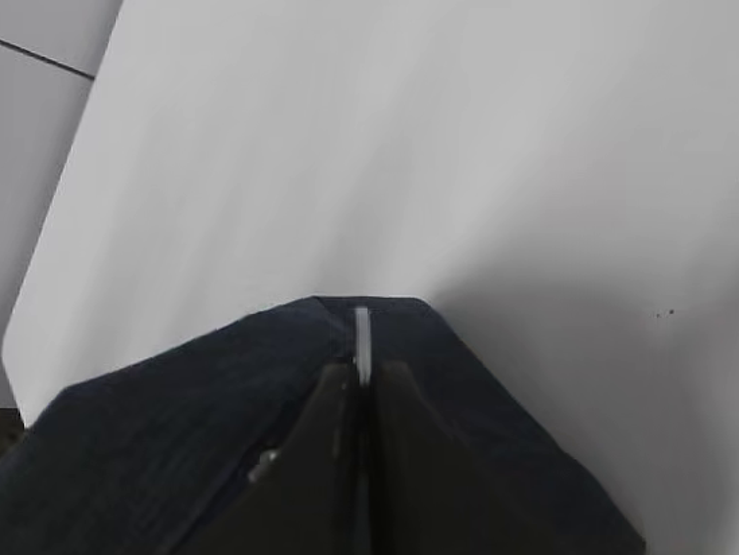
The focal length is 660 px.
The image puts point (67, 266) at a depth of 63.5 centimetres.
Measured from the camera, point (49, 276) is 66.8 centimetres away.
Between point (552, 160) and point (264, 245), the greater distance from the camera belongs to point (264, 245).
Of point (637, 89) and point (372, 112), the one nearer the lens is point (637, 89).
